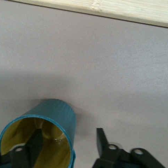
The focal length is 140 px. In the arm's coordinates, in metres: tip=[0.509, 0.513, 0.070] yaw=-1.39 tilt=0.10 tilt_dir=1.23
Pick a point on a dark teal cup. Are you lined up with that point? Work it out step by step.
Dark teal cup: pixel (53, 122)
Spot straight below the gripper: (69, 132)
Error right in the picture ≈ -0.013 m
Error up in the picture ≈ 0.023 m
Picture right, in the arm's axes = (cos(yaw), sin(yaw)) = (cos(-1.39), sin(-1.39)) = (0.180, -0.984)
Picture up, in the arm's axes = (-sin(yaw), cos(yaw)) = (0.984, 0.180)
Move = error right × picture right + error up × picture up = -0.013 × (0.180, -0.984) + 0.023 × (0.984, 0.180) = (0.020, 0.017) m
Goal = tip + move = (0.509, 0.513) + (0.020, 0.017) = (0.529, 0.530) m
Distance to move = √(0.020² + 0.017²) = 0.026 m
Lined up (within 0.02 m)? 0.026 ≥ 0.02, so no
